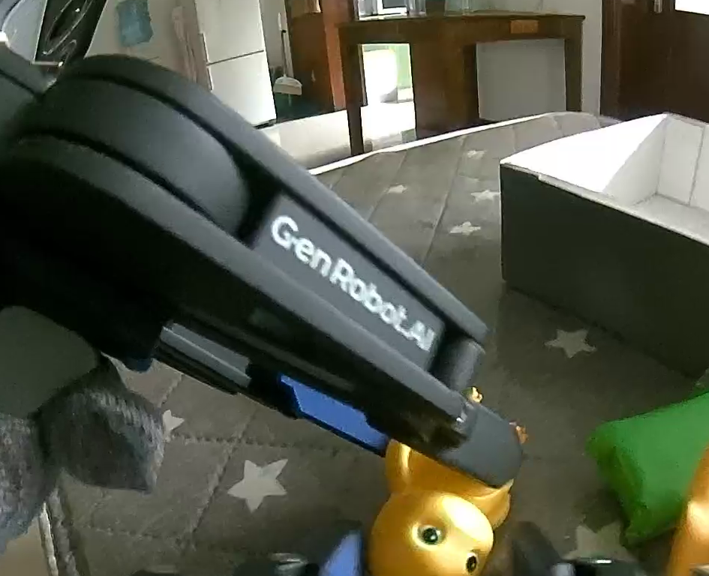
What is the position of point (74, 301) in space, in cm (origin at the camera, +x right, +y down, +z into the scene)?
(-4.8, 0.0, 8.8)

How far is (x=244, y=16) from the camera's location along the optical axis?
382.1 centimetres

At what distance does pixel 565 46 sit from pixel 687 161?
229.3cm

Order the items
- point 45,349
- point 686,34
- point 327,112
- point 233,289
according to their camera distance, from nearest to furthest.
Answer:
point 233,289
point 45,349
point 686,34
point 327,112

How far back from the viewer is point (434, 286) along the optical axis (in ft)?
0.293

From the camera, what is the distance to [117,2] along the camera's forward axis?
3645mm

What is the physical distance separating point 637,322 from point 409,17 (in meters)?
2.256

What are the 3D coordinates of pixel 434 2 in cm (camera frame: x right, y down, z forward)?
(34.1, -145.2, 252.2)

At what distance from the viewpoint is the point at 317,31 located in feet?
13.207

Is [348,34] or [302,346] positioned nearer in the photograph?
[302,346]

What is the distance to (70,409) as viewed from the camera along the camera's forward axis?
0.303 ft

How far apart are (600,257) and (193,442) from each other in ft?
0.652

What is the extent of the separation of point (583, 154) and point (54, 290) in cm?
30.5

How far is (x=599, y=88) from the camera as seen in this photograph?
7.374 feet

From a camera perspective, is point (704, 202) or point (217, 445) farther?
point (704, 202)

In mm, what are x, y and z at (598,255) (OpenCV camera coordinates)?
(109, -18, 236)

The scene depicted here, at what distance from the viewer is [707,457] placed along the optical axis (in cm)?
12.7

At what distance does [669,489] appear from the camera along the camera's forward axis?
13.9 cm

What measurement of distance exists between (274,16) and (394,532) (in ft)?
15.539

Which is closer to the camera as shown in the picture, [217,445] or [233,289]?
[233,289]

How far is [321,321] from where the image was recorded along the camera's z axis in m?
0.074

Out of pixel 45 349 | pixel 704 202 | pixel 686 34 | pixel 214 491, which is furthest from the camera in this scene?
pixel 686 34

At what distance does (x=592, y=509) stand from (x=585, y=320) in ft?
0.383
